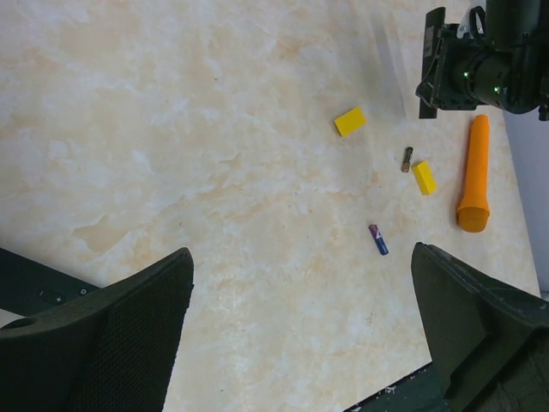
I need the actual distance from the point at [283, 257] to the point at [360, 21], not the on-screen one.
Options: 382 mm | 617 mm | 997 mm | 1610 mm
382 mm
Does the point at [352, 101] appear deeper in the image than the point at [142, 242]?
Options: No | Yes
Yes
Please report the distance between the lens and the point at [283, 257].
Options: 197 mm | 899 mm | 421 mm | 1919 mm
421 mm
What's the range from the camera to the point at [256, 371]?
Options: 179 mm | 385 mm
385 mm
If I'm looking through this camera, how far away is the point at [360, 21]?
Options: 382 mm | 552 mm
552 mm
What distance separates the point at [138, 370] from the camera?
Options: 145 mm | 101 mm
101 mm
